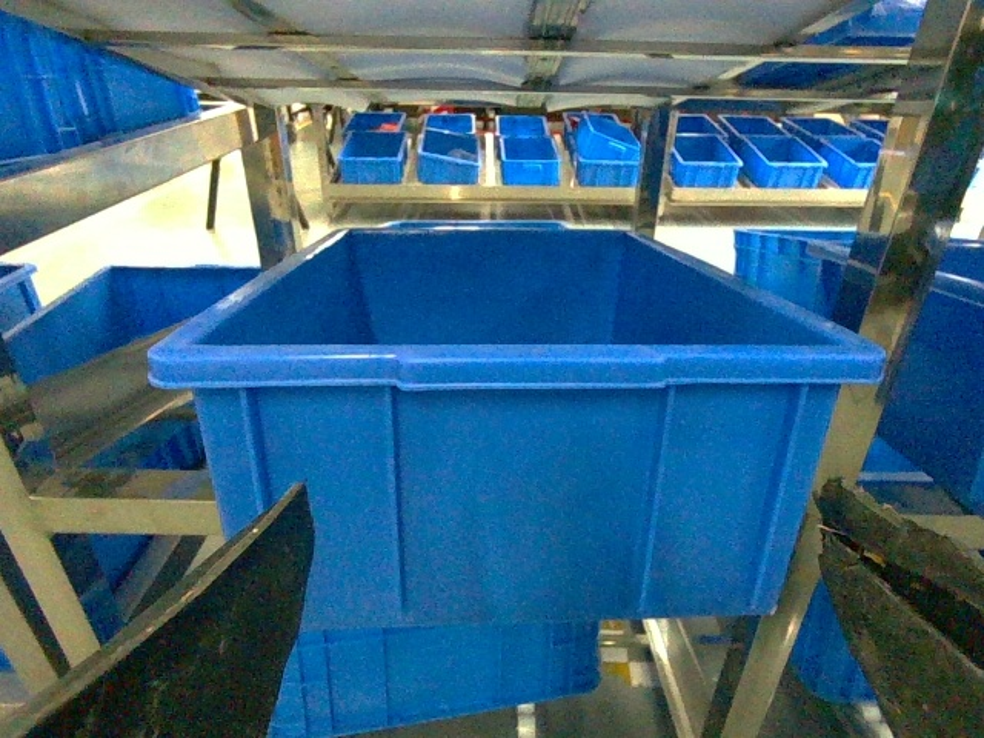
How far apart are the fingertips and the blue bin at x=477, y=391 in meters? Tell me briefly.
0.191 metres, roughly.

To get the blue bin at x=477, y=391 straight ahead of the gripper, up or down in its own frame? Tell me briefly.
Go down.

